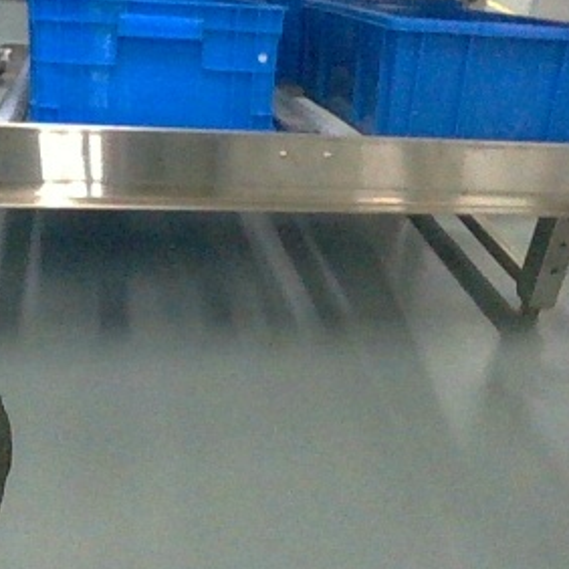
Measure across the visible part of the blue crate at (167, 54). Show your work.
Actual span ≈ 30.5 cm
Opposite edges: (31, 47), (275, 61)
Span in the image = √((275 − 31)² + (61 − 47)²) = 244 px
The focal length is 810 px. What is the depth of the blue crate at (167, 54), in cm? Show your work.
Distance from the camera = focal length × actual span ÷ span in the image = 810 × 30.5 ÷ 244 = 101.2 cm
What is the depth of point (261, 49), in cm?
104.1
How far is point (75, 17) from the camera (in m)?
0.984
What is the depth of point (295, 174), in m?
1.045
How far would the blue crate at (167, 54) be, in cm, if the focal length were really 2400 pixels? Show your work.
Distance from the camera = focal length × actual span ÷ span in the image = 2400 × 30.5 ÷ 244 = 300.0 cm
